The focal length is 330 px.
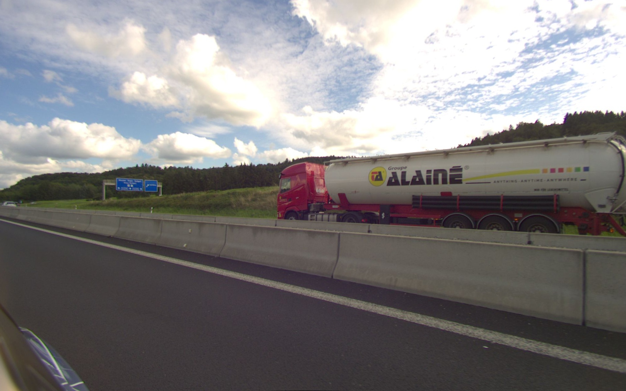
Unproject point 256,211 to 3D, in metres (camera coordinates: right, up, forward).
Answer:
(-5.72, -1.90, 35.87)

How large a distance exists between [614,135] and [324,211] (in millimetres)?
11445

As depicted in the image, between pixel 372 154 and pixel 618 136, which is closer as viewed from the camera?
pixel 618 136

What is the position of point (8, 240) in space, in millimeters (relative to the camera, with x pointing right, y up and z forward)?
(-11566, -1741, 12570)

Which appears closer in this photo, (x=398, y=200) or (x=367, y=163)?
(x=398, y=200)

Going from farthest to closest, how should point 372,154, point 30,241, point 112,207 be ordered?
point 112,207 > point 372,154 > point 30,241

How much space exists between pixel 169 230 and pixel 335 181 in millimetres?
9193

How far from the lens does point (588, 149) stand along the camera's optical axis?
1058 cm

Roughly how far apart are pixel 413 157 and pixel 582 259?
11.1 meters

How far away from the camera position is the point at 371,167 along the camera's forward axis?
1562 centimetres

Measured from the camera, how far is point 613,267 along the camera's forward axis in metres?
3.64

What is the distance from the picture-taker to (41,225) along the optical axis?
20304 mm

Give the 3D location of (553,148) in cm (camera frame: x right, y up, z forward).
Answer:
(842, 155, 1119)

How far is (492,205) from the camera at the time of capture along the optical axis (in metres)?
12.2

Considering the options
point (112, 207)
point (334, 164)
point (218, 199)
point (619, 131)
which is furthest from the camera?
point (112, 207)

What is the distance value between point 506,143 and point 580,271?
9503mm

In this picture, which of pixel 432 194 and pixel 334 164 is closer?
pixel 432 194

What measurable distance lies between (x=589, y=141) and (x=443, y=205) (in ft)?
16.8

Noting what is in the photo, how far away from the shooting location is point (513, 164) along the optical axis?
11717mm

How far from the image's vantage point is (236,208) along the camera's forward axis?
129 feet

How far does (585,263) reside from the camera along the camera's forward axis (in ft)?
12.4

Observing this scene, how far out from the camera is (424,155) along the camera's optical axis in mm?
14268

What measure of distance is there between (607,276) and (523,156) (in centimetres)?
930
